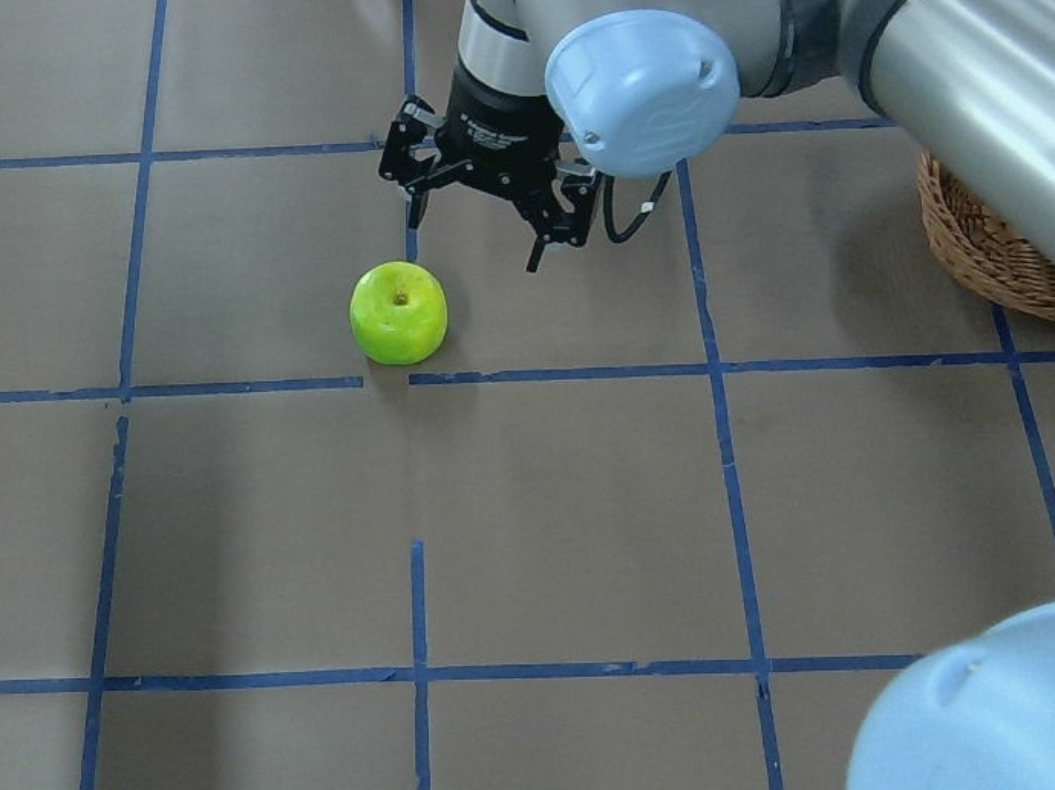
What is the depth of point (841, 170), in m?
0.945
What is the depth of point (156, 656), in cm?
80.0
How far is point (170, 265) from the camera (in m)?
0.945
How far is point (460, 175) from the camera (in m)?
0.704
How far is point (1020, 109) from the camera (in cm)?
39.1
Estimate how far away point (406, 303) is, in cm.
83.9
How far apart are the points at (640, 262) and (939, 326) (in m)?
0.246
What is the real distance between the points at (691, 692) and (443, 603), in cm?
18.9
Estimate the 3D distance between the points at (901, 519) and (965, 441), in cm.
8.6
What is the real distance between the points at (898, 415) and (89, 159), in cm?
73.6
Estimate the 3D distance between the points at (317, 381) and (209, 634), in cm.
22.4
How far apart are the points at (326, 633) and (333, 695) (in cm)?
4.7
